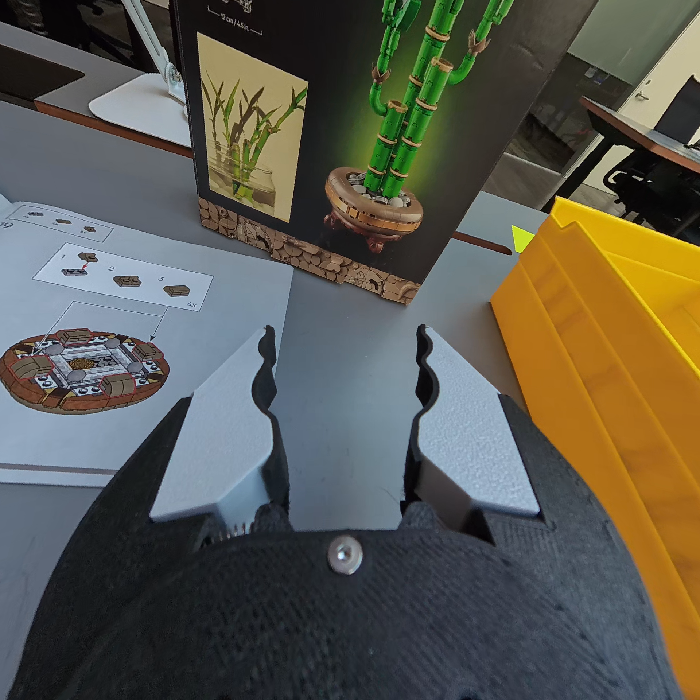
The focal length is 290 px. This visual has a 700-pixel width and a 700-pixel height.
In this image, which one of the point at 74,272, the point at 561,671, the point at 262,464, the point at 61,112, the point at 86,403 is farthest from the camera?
the point at 61,112

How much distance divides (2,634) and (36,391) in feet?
0.31

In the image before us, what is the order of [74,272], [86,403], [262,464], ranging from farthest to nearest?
[74,272], [86,403], [262,464]

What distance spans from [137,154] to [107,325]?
0.679ft

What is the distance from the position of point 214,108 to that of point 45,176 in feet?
0.53

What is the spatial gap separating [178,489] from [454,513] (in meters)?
0.06

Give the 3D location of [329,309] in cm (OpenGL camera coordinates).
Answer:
(-1.6, 3.2, -23.4)

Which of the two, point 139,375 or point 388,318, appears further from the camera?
point 388,318

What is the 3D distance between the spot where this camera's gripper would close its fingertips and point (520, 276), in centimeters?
19.5

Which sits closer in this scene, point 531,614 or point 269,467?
point 531,614

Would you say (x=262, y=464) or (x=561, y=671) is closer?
(x=561, y=671)

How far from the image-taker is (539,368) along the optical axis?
0.740 ft

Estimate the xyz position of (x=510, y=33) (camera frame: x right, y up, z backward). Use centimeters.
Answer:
(7.3, 14.3, -13.3)

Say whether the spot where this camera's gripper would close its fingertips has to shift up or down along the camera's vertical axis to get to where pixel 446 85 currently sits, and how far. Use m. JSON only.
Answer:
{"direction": "up", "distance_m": 0.122}

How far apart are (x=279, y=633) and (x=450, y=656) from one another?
24 millimetres

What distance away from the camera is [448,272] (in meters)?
0.32

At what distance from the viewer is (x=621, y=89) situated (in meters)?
3.19

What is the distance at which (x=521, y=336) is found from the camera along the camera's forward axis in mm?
249

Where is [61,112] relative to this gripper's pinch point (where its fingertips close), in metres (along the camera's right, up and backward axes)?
(-0.280, 0.219, -0.134)

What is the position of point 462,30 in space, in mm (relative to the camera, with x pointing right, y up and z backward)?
(52, 147, -135)

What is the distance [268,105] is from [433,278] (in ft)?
0.65

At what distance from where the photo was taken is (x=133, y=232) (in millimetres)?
221

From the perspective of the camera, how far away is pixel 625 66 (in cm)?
303.7

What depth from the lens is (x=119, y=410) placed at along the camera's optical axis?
5.93 inches

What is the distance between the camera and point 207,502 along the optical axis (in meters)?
0.06

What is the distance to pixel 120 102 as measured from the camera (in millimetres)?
315

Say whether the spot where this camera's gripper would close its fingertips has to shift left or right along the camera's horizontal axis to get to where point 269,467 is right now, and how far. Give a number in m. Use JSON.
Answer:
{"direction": "left", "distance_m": 0.018}
